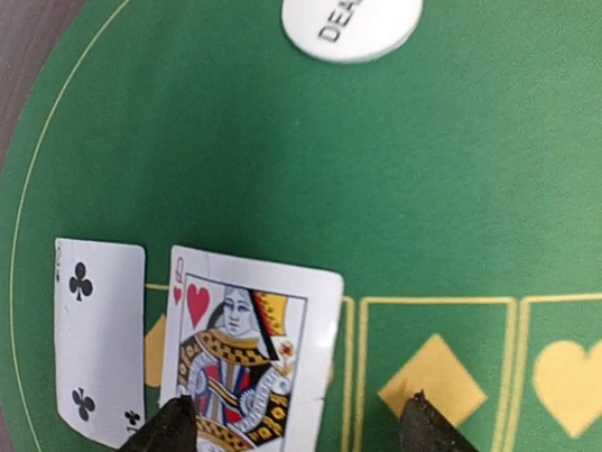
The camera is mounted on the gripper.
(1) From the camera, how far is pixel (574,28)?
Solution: ~8.6cm
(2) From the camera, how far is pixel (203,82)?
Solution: ~12.7cm
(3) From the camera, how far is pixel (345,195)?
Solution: ~10.7cm
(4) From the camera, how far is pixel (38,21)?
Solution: ~18.7cm
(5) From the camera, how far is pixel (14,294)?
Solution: ~16.2cm
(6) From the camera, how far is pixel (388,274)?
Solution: ~10.1cm
